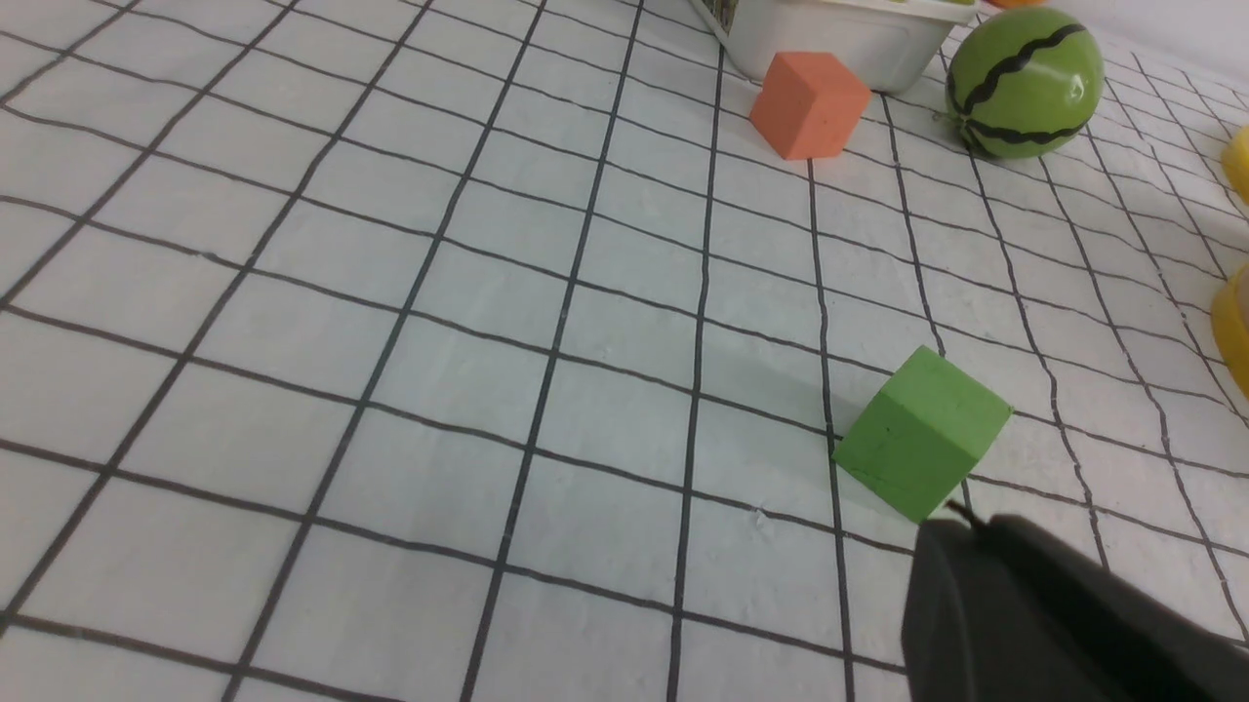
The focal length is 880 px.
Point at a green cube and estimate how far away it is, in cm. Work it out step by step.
Position in the image: (922, 444)
Edge pixels: (876, 493), (968, 375)
Size in the image = sqrt((968 - 876)**2 + (493 - 375)**2) = 150 px
Physical size ~ 4.8 cm
Distance = focal length * physical size / size in the image = 880 * 4.8 / 150 = 28.2 cm
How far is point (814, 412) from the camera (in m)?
0.308
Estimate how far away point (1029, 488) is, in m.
0.315
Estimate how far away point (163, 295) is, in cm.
25.2
